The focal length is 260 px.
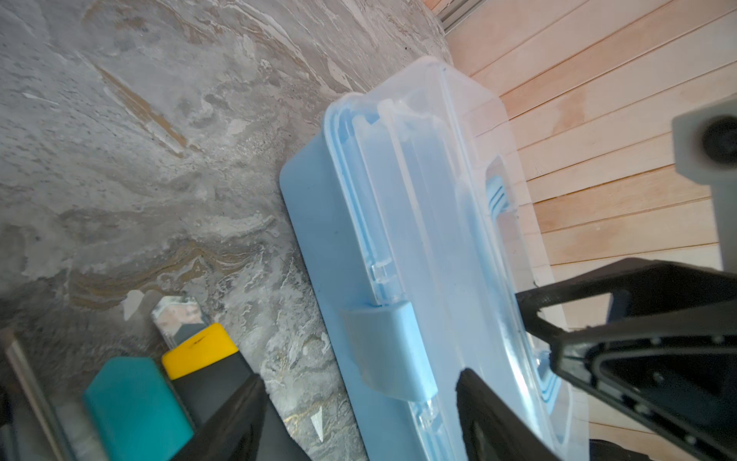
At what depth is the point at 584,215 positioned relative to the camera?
0.54m

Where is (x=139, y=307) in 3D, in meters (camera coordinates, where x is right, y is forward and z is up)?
(-0.108, 0.125, -0.032)

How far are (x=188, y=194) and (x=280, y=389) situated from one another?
124 mm

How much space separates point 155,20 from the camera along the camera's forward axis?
0.509ft

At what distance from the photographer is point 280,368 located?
6.56 inches

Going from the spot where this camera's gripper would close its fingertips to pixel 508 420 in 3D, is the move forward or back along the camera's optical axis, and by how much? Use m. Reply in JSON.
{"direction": "back", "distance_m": 0.026}

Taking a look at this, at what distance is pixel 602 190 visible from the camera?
1.699 ft

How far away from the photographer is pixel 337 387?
0.641 feet

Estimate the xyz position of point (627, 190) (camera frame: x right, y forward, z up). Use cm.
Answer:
(51.4, 49.6, 8.6)

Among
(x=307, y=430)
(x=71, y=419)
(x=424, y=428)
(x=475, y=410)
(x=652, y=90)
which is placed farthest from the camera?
(x=652, y=90)

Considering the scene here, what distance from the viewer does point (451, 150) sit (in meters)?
0.13

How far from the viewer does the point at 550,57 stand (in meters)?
0.53

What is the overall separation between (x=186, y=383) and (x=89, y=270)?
2.57 inches

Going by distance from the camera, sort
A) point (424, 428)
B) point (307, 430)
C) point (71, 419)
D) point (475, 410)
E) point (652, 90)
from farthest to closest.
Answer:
point (652, 90) → point (307, 430) → point (424, 428) → point (71, 419) → point (475, 410)

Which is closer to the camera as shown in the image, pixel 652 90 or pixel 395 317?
pixel 395 317

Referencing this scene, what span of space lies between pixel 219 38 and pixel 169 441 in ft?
0.75

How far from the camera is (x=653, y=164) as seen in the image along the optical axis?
0.47m

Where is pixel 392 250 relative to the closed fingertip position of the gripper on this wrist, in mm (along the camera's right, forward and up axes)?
(17, 42, 45)

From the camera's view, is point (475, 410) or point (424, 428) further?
point (424, 428)

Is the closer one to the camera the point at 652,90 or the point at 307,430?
the point at 307,430

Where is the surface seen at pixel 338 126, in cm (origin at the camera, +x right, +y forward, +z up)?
(-1.2, 13.5, 5.4)

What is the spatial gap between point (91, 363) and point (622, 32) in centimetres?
78.6

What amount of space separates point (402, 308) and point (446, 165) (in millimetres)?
72

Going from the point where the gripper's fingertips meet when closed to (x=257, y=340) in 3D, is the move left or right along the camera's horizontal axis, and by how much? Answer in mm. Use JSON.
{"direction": "left", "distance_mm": 63}

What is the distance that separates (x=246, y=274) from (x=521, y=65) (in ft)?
2.25

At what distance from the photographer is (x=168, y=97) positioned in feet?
0.50

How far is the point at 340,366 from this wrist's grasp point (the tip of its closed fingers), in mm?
106
